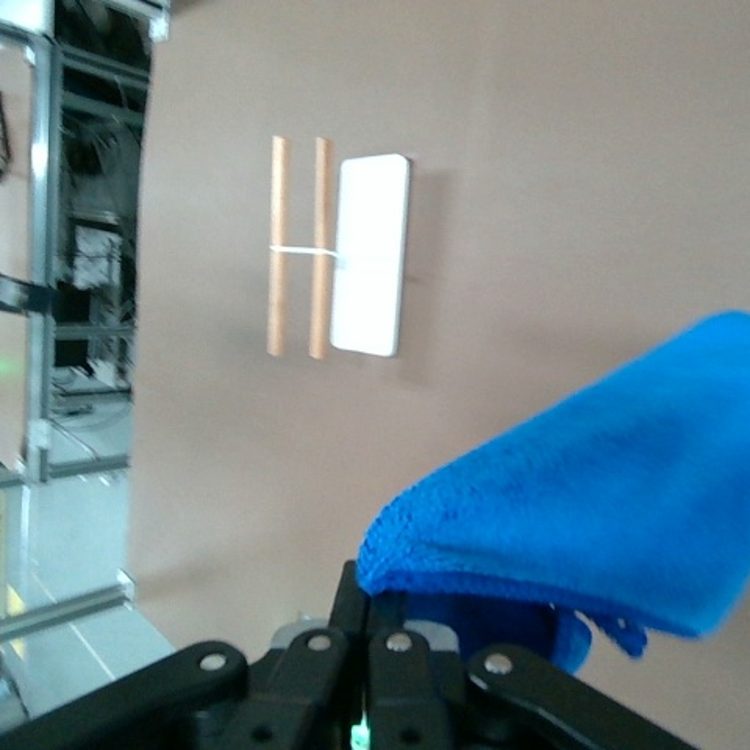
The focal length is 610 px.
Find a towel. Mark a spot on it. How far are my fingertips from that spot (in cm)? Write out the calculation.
Where the fingertips would meet: pixel (378, 597), depth ≈ 16.4 cm
Towel: pixel (624, 508), depth ≈ 16.7 cm
Ahead = object depth − fingertip depth = 16.7 − 16.4 = 0.3 cm
Right of the fingertips ≈ 6.8 cm
Down from the fingertips ≈ -2.3 cm
Total distance = √(ahead² + right² + down²) = √(0.3² + 6.8² + (-2.3)²) = 7.2 cm
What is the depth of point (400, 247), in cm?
72.8
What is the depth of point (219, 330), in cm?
100.6
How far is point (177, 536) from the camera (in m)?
1.143
